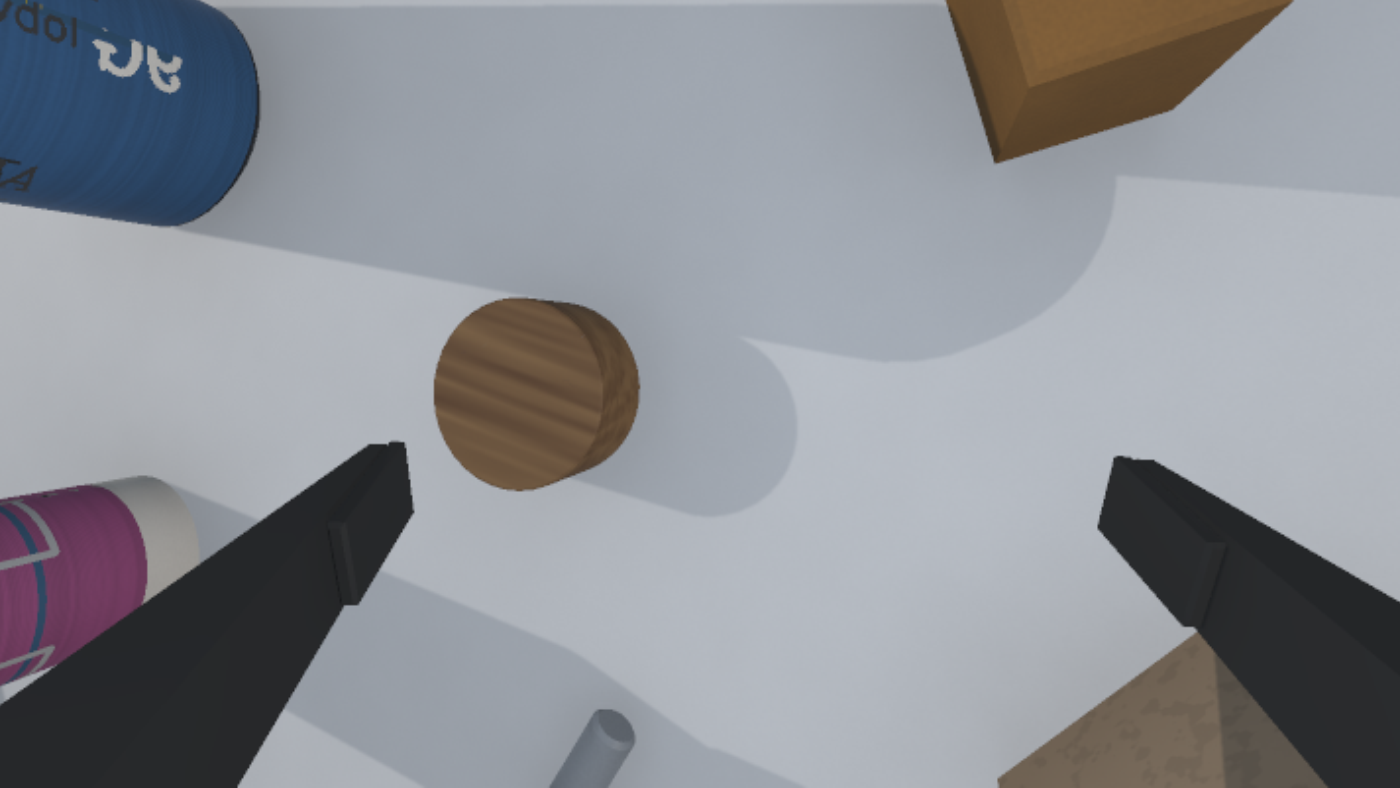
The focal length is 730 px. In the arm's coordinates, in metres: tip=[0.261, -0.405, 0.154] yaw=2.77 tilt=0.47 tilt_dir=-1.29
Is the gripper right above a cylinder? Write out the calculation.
Cylinder: at (535, 392)
Spot straight below the gripper: (808, 435)
Offset right in the picture ≈ -0.054 m
Offset up in the picture ≈ 0.008 m
Picture right, in the arm's axes = (cos(yaw), sin(yaw)) = (cos(2.77), sin(2.77)) = (-0.932, 0.363)
Picture up, in the arm's axes = (-sin(yaw), cos(yaw)) = (-0.363, -0.932)
Move = offset right * picture right + offset up * picture up = -0.054 * (-0.932, 0.363) + 0.008 * (-0.363, -0.932) = (0.047, -0.027) m
New position = tip + move = (0.261, -0.405) + (0.047, -0.027) = (0.308, -0.432) m
Distance to move = sqrt(0.047^2 + (-0.027)^2) = 0.054 m
Lined up (within 0.02 m)? 0.054 >= 0.02, so no
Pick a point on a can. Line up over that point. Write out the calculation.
Can: at (22, 59)
Spot straight below the gripper: (808, 435)
Offset right in the picture ≈ -0.151 m
Offset up in the picture ≈ 0.074 m
Picture right, in the arm's axes = (cos(yaw), sin(yaw)) = (cos(2.77), sin(2.77)) = (-0.932, 0.363)
Picture up, in the arm's axes = (-sin(yaw), cos(yaw)) = (-0.363, -0.932)
Move = offset right * picture right + offset up * picture up = -0.151 * (-0.932, 0.363) + 0.074 * (-0.363, -0.932) = (0.114, -0.124) m
New position = tip + move = (0.261, -0.405) + (0.114, -0.124) = (0.375, -0.529) m
Distance to move = sqrt(0.114^2 + (-0.124)^2) = 0.168 m
Lined up before the move (within 0.02 m)? 0.168 >= 0.02, so no
